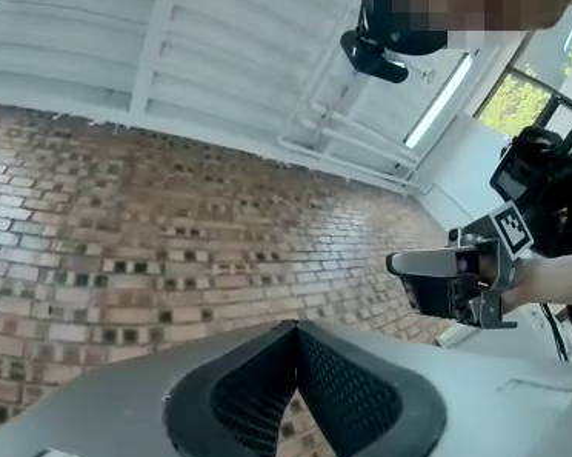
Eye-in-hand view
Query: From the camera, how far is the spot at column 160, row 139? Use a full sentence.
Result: The spot at column 160, row 139 lies at roughly 1.29 m from the camera.
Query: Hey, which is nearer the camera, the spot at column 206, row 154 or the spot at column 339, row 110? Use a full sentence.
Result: Between the spot at column 206, row 154 and the spot at column 339, row 110, the one that comes first in depth is the spot at column 206, row 154.
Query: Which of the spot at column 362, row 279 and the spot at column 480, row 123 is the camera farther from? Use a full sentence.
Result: In this photo, of the spot at column 362, row 279 and the spot at column 480, row 123, the more distant one is the spot at column 480, row 123.
